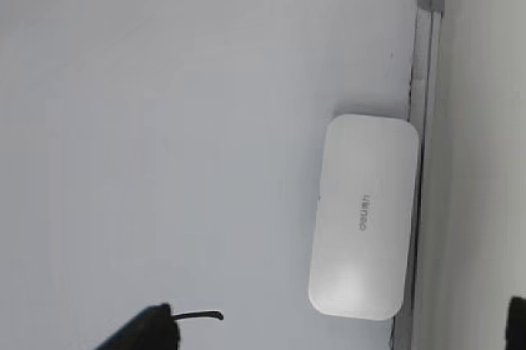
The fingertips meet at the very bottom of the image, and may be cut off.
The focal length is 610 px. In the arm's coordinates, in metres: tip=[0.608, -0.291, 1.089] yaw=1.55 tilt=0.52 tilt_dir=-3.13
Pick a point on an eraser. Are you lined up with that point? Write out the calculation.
Eraser: pixel (365, 218)
Going straight down, the gripper lands at: (340, 294)
Gap right in the picture ≈ 0.017 m
Gap up in the picture ≈ 0.051 m
Picture right, in the arm's axes = (cos(yaw), sin(yaw)) = (cos(1.55), sin(1.55)) = (0.021, 1.000)
Picture up, in the arm's axes = (-sin(yaw), cos(yaw)) = (-1.000, 0.021)
Move = gap right × picture right + gap up × picture up = 0.017 × (0.021, 1.000) + 0.051 × (-1.000, 0.021) = (-0.051, 0.018) m
New position = tip + move = (0.608, -0.291) + (-0.051, 0.018) = (0.557, -0.273) m
Distance to move = √((-0.051)² + 0.018²) = 0.054 m
Lined up (within 0.02 m)? 0.054 ≥ 0.02, so no
